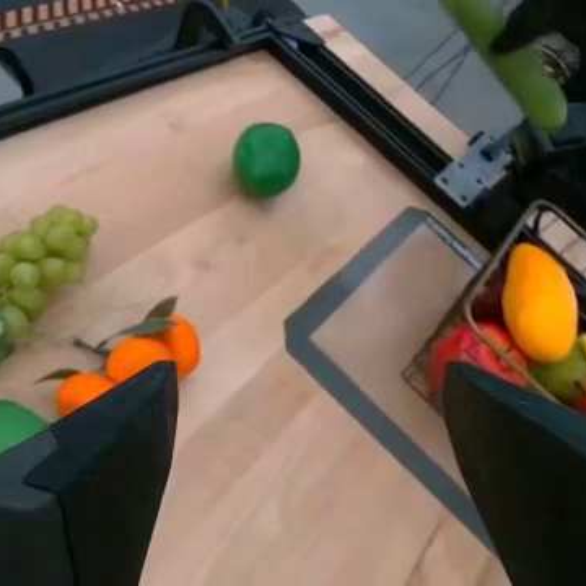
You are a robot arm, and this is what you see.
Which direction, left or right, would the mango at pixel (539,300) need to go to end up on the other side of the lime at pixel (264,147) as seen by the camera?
left

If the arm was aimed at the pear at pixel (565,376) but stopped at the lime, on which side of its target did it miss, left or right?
left

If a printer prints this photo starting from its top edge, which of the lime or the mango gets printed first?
the lime

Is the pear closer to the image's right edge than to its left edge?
yes

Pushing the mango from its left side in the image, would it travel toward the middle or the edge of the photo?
the edge

